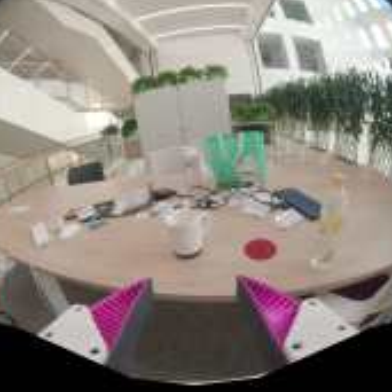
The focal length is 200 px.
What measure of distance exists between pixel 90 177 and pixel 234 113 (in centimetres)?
248.2

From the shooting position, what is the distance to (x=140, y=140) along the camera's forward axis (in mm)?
3311

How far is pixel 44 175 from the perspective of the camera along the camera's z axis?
12.348 ft

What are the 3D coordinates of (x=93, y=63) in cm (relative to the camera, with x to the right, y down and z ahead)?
(-315.9, -414.4, 450.3)

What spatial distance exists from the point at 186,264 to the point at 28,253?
67.8cm

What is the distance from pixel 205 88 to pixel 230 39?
17.427 ft

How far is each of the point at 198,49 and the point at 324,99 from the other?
18.780 feet

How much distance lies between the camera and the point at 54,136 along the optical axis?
3413 mm

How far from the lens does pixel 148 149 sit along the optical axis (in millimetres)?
3345

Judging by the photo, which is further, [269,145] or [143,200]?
[269,145]

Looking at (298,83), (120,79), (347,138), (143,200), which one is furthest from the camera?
(120,79)

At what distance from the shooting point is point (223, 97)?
2939mm

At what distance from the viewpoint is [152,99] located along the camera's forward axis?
120.23 inches

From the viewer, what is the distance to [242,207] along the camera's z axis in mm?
734

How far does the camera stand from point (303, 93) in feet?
10.861

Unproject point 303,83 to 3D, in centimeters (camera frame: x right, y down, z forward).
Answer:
(222.0, -234.5, 320.7)

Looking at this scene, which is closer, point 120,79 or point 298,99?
point 298,99
